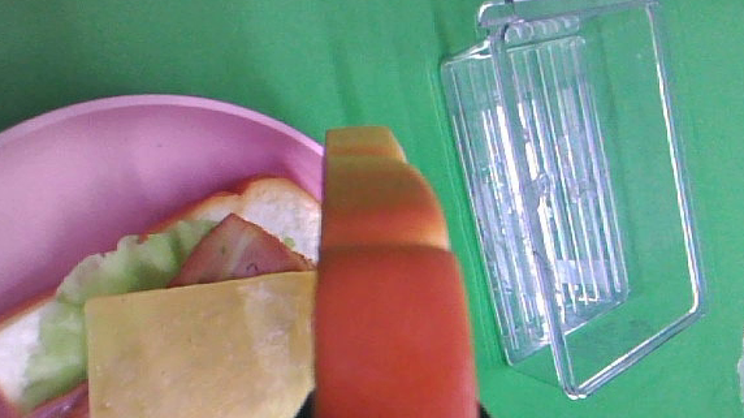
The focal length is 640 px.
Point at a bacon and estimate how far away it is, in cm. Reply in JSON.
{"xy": [237, 250], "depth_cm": 23.4}
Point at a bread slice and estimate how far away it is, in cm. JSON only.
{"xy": [272, 202], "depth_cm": 25.2}
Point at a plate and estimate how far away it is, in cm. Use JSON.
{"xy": [86, 175], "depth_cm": 22.5}
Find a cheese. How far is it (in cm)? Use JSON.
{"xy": [202, 367], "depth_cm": 22.6}
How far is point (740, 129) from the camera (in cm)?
51.4
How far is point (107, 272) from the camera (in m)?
0.213
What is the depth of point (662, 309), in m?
0.407
